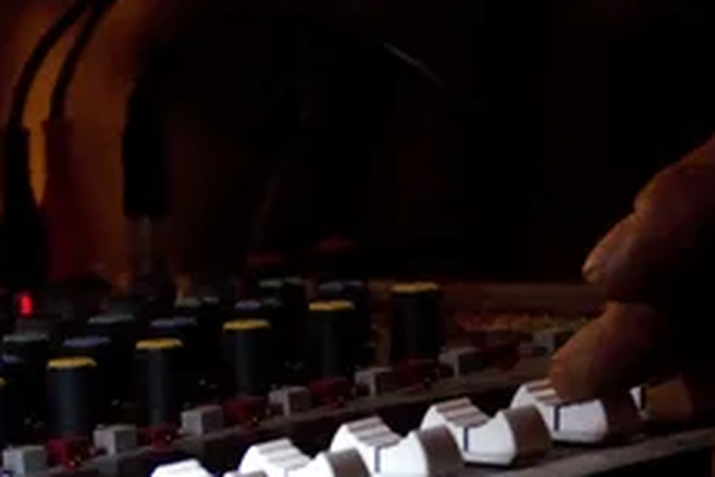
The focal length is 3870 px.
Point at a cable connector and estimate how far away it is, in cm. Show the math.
Pixel: (20, 218)
Edge pixels: (17, 128), (23, 289)
Size in pixels = √((23 − 17)² + (289 − 128)²) = 161 px
True size ≈ 4.5 cm
Depth = focal length × true size ÷ size in pixels = 3870 × 4.5 ÷ 161 = 108.2 cm
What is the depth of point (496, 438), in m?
0.751
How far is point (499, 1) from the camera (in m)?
1.235
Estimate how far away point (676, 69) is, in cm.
119.5
